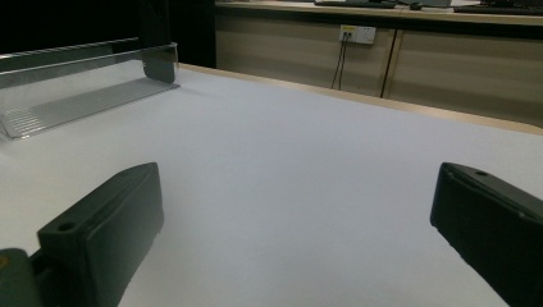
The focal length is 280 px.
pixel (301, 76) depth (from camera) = 163 cm
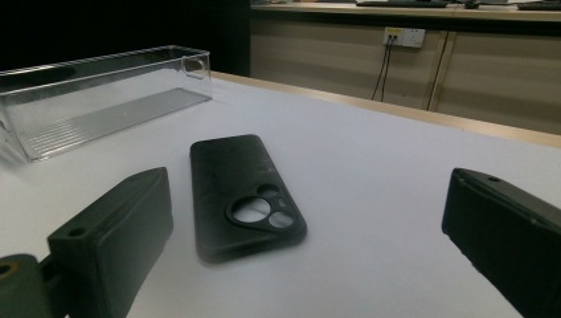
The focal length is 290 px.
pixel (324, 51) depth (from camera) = 154 cm
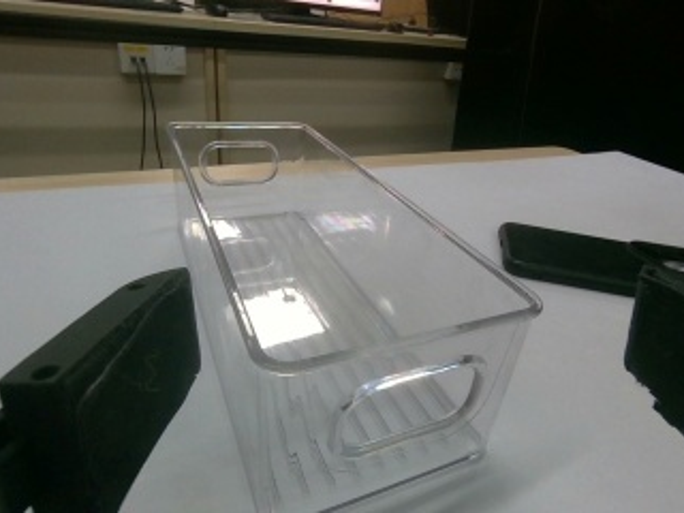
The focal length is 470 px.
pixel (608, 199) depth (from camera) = 48 cm
